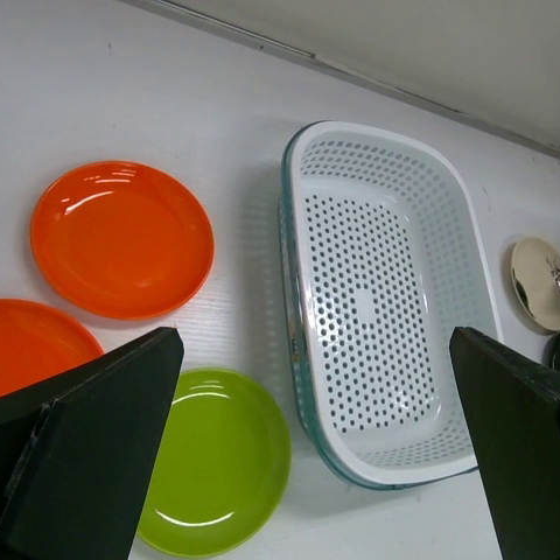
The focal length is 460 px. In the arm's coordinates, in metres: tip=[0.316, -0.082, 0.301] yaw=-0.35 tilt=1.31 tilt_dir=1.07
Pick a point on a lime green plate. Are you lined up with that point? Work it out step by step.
Lime green plate: at (221, 471)
Spot straight below the gripper: (159, 417)
Offset right in the picture ≈ 0.057 m
Offset up in the picture ≈ -0.043 m
Picture right, in the arm's axes = (cos(yaw), sin(yaw)) = (cos(-0.35), sin(-0.35)) = (0.939, -0.343)
Picture up, in the arm's axes = (-sin(yaw), cos(yaw)) = (0.343, 0.939)
Move = offset right * picture right + offset up * picture up = 0.057 * (0.939, -0.343) + (-0.043) * (0.343, 0.939) = (0.039, -0.060) m
Goal = tip + move = (0.316, -0.082) + (0.039, -0.060) = (0.355, -0.142) m
Distance to move = sqrt(0.039^2 + (-0.060)^2) = 0.072 m
Lined up (within 0.02 m)? 0.072 >= 0.02, so no
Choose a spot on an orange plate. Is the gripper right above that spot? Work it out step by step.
Orange plate: at (123, 242)
Spot straight below the gripper: (159, 417)
Offset right in the picture ≈ -0.050 m
Offset up in the picture ≈ 0.150 m
Picture right, in the arm's axes = (cos(yaw), sin(yaw)) = (cos(-0.35), sin(-0.35)) = (0.939, -0.343)
Picture up, in the arm's axes = (-sin(yaw), cos(yaw)) = (0.343, 0.939)
Move = offset right * picture right + offset up * picture up = -0.050 * (0.939, -0.343) + 0.150 * (0.343, 0.939) = (0.005, 0.158) m
Goal = tip + move = (0.316, -0.082) + (0.005, 0.158) = (0.321, 0.076) m
Distance to move = sqrt(0.005^2 + 0.158^2) = 0.158 m
Lined up (within 0.02 m)? 0.158 >= 0.02, so no
